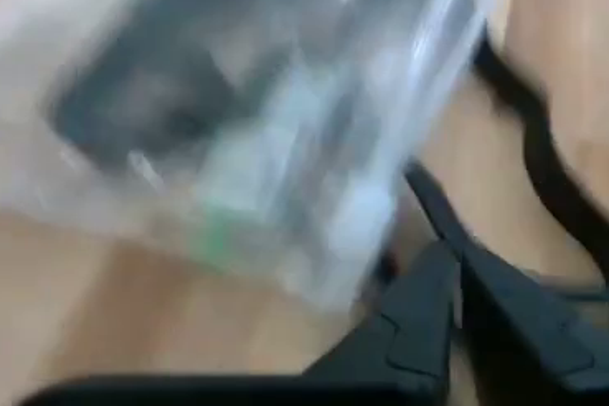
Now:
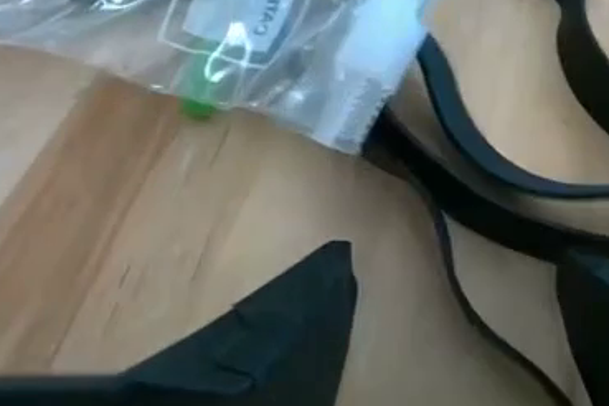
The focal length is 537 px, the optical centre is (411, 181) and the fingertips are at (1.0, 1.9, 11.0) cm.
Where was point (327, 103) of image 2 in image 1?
[322, 271]
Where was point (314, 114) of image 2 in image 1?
[312, 280]
